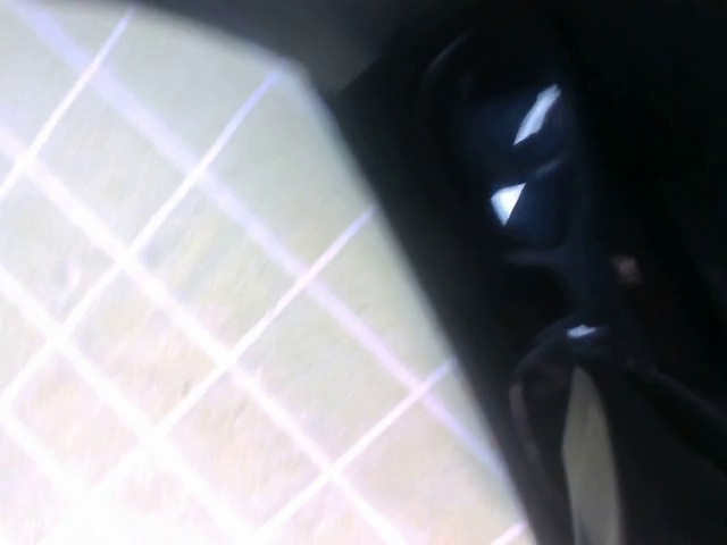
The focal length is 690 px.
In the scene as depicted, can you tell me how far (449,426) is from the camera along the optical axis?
0.202m

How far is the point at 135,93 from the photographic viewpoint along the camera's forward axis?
21.7cm

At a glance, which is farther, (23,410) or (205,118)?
(23,410)

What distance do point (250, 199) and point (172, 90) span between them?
1.64 inches

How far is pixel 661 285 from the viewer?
6.67 inches

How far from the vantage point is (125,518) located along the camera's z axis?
0.784 ft

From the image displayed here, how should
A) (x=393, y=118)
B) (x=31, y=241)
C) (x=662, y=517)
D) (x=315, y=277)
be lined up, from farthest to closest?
1. (x=31, y=241)
2. (x=315, y=277)
3. (x=393, y=118)
4. (x=662, y=517)

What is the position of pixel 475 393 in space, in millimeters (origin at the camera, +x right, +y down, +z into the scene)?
(33, 31, 198)

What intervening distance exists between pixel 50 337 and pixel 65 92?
8.2cm

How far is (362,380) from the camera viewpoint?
207 millimetres

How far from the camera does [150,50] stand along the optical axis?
0.699ft

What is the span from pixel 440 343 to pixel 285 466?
0.065m

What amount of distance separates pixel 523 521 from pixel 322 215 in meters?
0.108

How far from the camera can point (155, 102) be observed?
215mm

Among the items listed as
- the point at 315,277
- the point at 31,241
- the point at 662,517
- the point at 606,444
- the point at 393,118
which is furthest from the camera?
the point at 31,241

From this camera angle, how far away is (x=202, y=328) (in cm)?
22.0

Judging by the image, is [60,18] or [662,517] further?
[60,18]

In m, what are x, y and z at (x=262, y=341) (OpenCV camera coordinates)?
(-0.031, 0.017, 0.215)

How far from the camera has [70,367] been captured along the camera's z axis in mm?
237

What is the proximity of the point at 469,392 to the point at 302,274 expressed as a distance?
6.1 centimetres

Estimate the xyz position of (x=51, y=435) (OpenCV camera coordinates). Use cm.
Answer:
(-10.8, 5.2, 24.3)

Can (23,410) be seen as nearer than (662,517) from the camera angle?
No

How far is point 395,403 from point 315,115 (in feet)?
0.290
